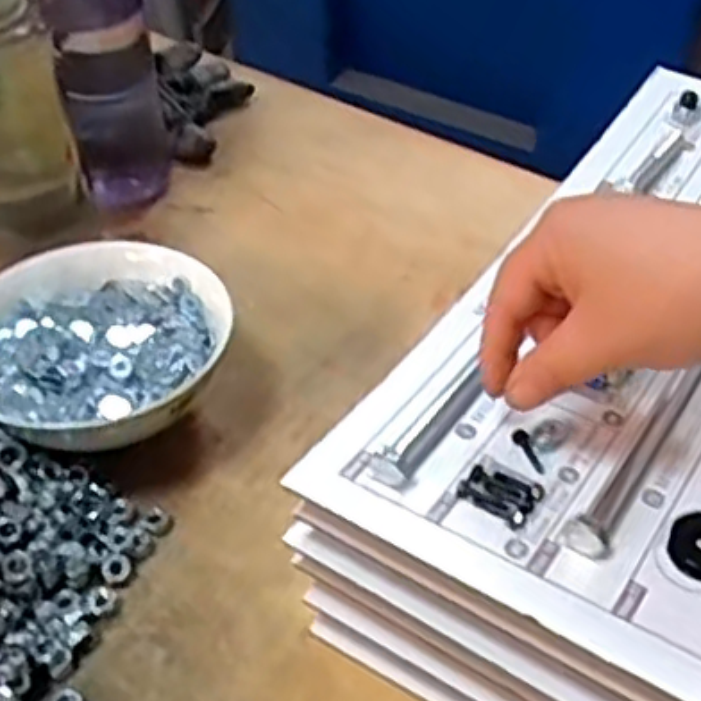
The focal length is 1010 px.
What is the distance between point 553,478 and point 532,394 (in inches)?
1.62

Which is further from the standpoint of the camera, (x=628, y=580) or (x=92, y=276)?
(x=92, y=276)

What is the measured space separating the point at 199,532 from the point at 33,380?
11.3cm

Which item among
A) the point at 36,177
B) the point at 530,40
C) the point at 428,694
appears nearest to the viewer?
the point at 428,694

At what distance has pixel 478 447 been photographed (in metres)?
0.423

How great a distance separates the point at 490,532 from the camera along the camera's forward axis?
0.389 metres

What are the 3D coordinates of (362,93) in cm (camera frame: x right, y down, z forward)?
(2.5, -52.4, 206.2)

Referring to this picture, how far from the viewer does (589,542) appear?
1.237 ft

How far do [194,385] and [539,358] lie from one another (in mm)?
202

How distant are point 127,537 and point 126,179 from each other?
12.93 inches

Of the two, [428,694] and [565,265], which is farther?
[428,694]

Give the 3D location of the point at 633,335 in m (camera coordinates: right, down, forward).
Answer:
(0.104, -0.005, 0.362)

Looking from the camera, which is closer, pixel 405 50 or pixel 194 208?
pixel 194 208

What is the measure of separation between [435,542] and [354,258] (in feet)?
1.038

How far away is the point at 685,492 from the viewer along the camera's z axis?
40.3 centimetres

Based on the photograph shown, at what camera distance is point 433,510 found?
39.7 centimetres

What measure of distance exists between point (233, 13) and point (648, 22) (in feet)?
2.884

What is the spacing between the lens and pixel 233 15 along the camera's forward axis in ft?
6.897

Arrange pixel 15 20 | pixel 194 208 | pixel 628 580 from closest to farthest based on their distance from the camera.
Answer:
pixel 628 580, pixel 15 20, pixel 194 208

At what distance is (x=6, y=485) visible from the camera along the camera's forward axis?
50.8 cm

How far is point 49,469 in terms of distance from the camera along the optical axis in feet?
1.724

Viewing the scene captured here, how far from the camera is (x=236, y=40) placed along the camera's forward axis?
6.950ft

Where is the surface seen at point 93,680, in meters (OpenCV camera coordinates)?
(-0.112, 0.146, 0.460)
